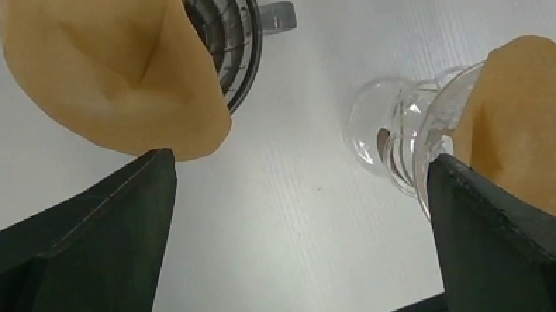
If the end effector travels 0.3 m straight along where it's pointed, does it stop short of the brown paper coffee filter at x=104, y=48? No
Would the gripper have to move left or right to meet the brown paper coffee filter at x=104, y=48? left
